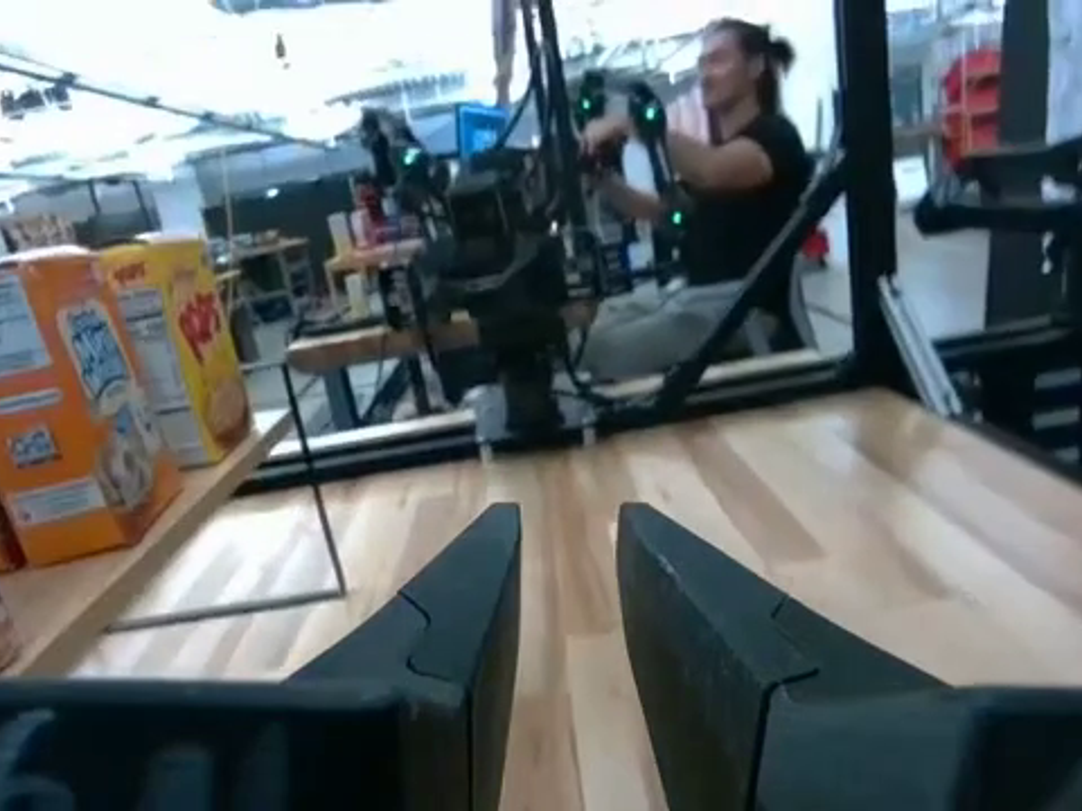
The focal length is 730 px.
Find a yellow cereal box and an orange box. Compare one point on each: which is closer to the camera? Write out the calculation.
Yellow cereal box: at (156, 269), depth ≈ 38.0 cm
Orange box: at (21, 314), depth ≈ 28.0 cm
Compare the depths: 28.0 < 38.0
Closer: orange box
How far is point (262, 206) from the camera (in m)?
4.756
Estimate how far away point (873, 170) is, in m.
0.694
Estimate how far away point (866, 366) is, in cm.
75.5
